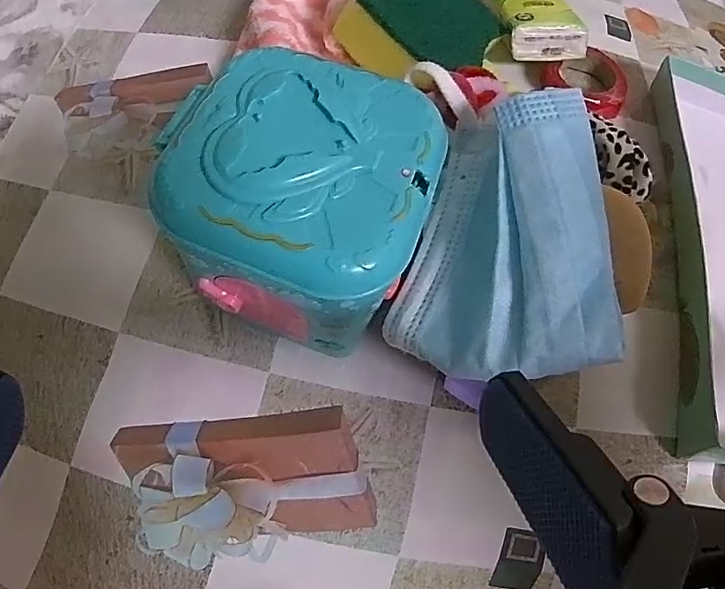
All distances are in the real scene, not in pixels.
point (443, 108) to point (242, 159) dist = 0.076 meters
farther target (point (477, 89), point (242, 159)) = point (477, 89)
point (287, 282) range from camera = 0.149 meters
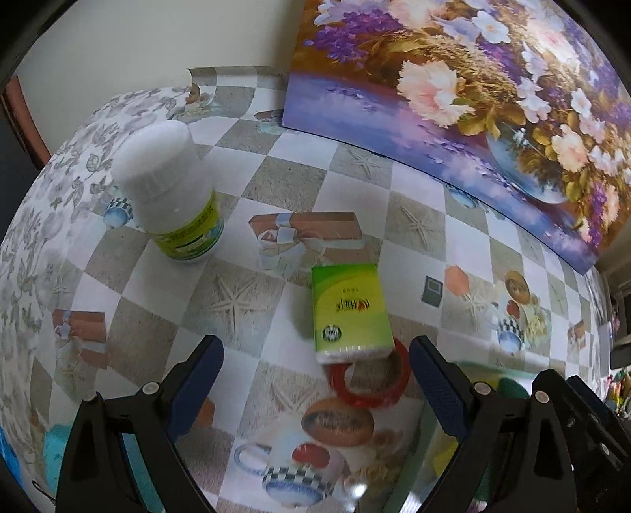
point (381, 435) to point (466, 345) dist = 0.107 meters
farther target (point (466, 345), point (371, 144)) = point (371, 144)
point (458, 388) range from camera = 0.068 meters
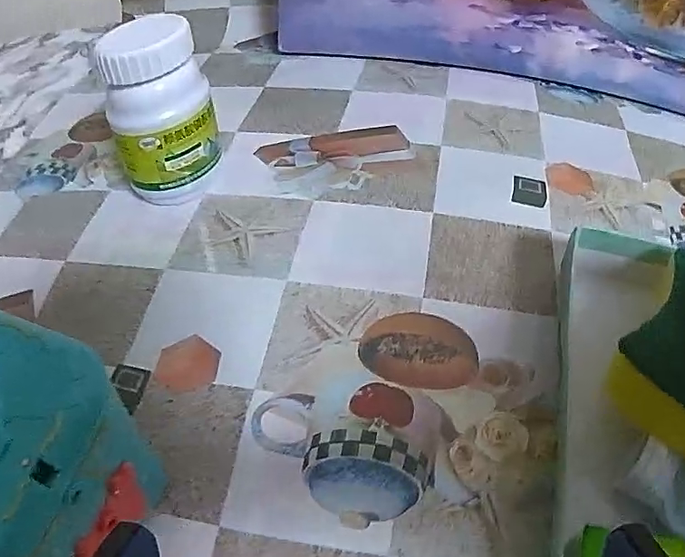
point (270, 254) to point (168, 427) dist = 0.105 meters
farther target (point (168, 427), point (301, 171)) = point (301, 171)
point (94, 206) range from camera = 0.324 meters
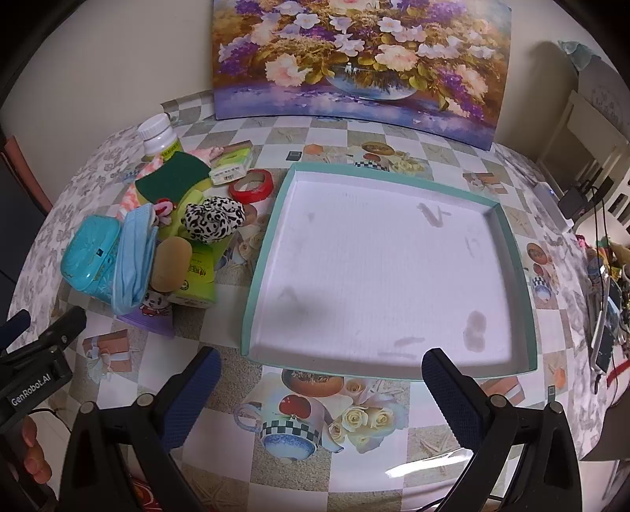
point (378, 372) to point (195, 155) dist = 0.369 meters
point (378, 372) range from camera = 0.197 meters
